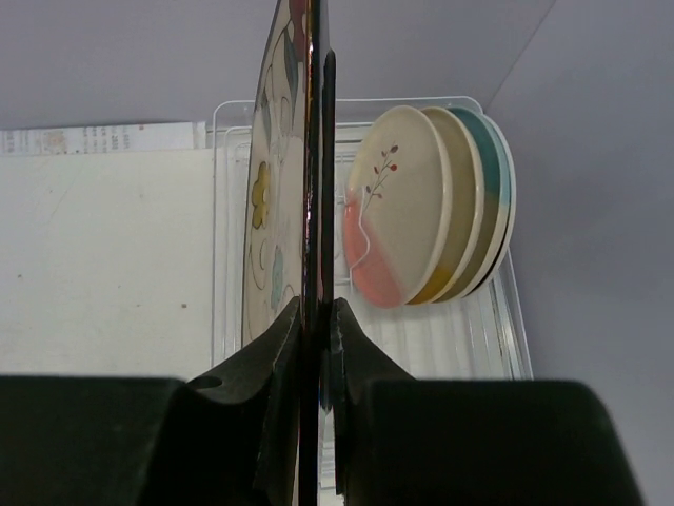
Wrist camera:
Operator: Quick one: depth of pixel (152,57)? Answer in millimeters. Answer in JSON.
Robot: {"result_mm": 467}
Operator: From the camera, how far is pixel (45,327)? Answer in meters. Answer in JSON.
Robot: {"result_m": 0.494}
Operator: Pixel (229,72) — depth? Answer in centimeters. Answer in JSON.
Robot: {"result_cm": 50.2}
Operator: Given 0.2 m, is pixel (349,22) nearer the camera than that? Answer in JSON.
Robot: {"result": false}
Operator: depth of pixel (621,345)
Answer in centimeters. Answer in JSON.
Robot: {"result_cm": 38.1}
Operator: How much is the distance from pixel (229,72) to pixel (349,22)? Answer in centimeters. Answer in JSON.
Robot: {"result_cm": 15.9}
